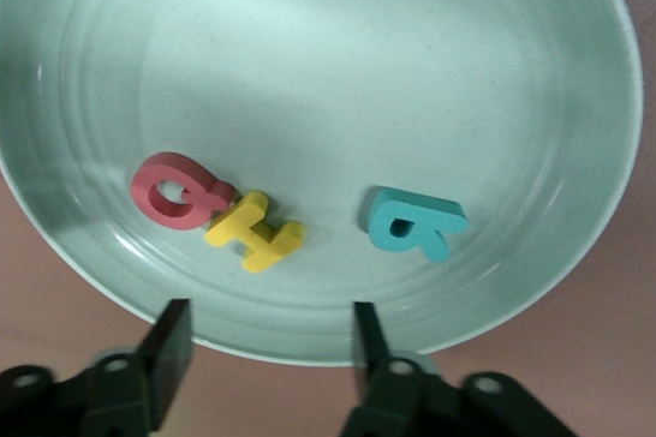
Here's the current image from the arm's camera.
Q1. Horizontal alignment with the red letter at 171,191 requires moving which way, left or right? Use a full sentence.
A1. The red letter at 171,191 is positioned to the gripper's left.

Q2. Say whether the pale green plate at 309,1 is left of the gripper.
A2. No.

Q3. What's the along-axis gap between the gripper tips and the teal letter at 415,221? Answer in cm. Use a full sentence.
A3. Along where the gripper points, the separation between its tips and the teal letter at 415,221 is 1.2 cm.

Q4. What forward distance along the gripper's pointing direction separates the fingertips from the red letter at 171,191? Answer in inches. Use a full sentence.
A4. The axial distance from the jaws to the red letter at 171,191 is 0.9 in.

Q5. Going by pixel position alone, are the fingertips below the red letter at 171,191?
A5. Yes.

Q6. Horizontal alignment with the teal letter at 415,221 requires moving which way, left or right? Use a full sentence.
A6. With the gripper as reference, the teal letter at 415,221 sits to the right.

